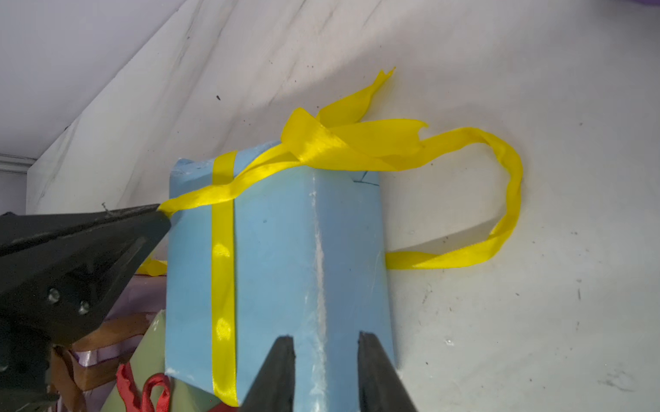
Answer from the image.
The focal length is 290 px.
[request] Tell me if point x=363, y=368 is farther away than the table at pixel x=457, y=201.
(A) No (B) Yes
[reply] A
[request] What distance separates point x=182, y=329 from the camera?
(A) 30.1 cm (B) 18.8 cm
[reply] B
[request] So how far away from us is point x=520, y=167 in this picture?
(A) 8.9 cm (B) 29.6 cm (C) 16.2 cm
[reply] C
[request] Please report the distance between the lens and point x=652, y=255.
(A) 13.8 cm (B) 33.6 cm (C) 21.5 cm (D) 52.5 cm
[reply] A
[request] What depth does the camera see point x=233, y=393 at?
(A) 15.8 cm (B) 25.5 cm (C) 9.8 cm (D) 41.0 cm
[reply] A
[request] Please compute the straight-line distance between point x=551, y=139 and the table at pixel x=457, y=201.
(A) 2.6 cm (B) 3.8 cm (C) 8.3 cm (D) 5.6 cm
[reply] D
